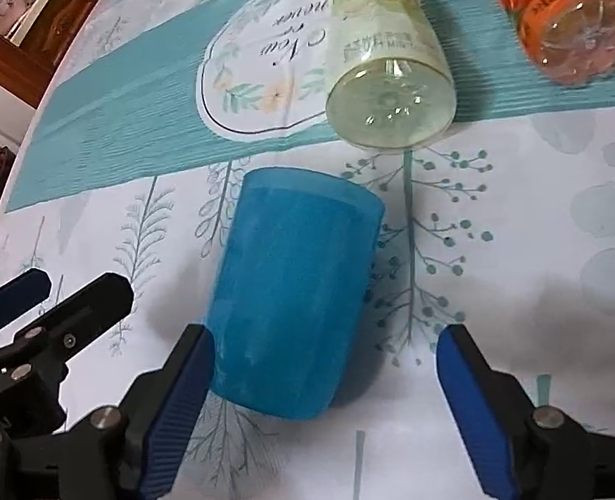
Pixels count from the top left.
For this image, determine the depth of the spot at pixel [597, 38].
Roughly 15.2 cm.

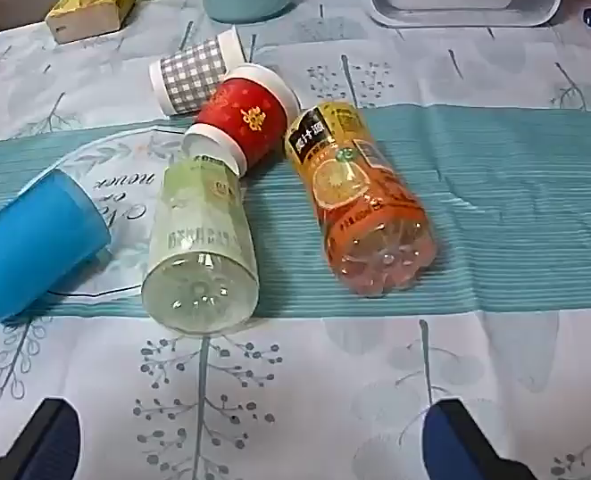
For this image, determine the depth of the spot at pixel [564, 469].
Roughly 23.8 cm.

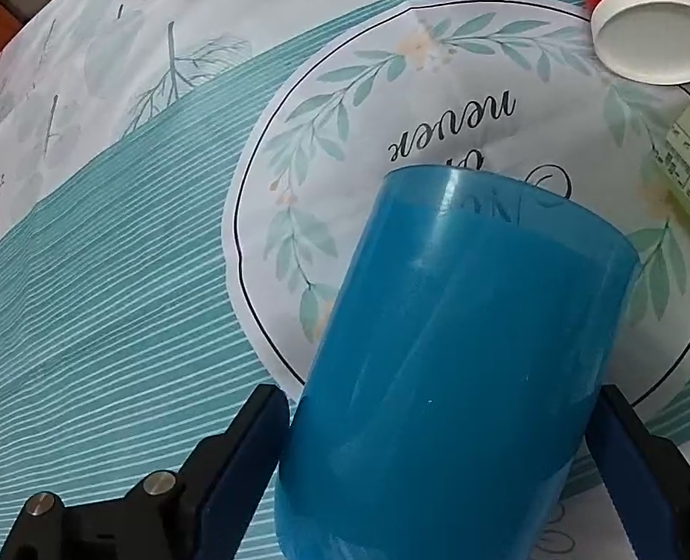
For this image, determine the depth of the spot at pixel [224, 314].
Roughly 17.7 cm.

